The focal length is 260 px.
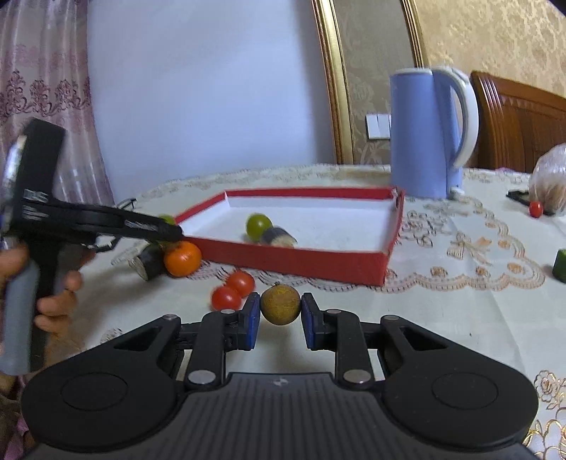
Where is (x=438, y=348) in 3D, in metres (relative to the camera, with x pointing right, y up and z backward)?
(0.048, -0.034, -0.065)

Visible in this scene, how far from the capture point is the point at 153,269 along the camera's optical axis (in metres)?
0.294

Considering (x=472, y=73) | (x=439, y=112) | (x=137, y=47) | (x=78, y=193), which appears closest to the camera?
(x=439, y=112)

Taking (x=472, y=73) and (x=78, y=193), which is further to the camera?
(x=78, y=193)

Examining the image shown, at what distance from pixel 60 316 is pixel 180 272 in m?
0.151

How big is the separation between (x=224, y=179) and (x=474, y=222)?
655 millimetres

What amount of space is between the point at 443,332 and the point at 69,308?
0.291 metres

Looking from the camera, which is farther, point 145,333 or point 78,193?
point 78,193

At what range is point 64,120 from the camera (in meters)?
0.938

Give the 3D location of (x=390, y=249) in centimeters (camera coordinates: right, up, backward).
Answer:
(9.9, -1.2, -22.1)

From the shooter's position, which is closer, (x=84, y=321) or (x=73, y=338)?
(x=73, y=338)

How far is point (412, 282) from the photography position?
0.221m

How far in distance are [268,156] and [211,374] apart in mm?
1103

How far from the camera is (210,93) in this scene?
1014 millimetres

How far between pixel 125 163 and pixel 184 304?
1.290 meters

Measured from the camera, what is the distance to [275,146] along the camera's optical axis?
1075 millimetres

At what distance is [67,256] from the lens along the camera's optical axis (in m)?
0.163

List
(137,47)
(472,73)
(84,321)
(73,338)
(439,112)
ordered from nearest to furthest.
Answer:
(73,338), (84,321), (439,112), (472,73), (137,47)

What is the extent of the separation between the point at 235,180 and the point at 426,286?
614 millimetres

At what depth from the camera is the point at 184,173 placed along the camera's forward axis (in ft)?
3.890

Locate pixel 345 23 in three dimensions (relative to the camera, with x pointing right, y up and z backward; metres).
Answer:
(0.251, 0.803, -0.739)

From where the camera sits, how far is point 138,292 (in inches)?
10.89

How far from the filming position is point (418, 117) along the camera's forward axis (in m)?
0.371
